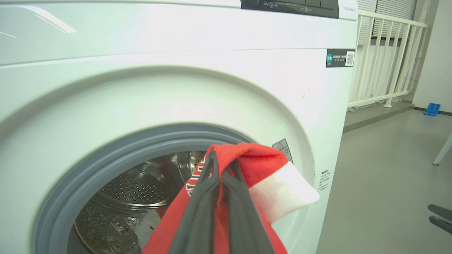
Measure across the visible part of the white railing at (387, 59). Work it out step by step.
Actual span: about 66.2 cm
Edges: (382, 100), (393, 17)
Span in pixels = sqrt((393 - 382)^2 + (100 - 17)^2) = 84 px
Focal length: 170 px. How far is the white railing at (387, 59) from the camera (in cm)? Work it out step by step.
Depth = focal length * actual span / span in pixels = 170 * 66.2 / 84 = 134.0 cm
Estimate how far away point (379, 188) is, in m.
0.876
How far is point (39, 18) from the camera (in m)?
0.104
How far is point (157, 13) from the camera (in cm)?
13.4
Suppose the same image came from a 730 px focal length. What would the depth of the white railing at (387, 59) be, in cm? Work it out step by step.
Depth = focal length * actual span / span in pixels = 730 * 66.2 / 84 = 575.3 cm
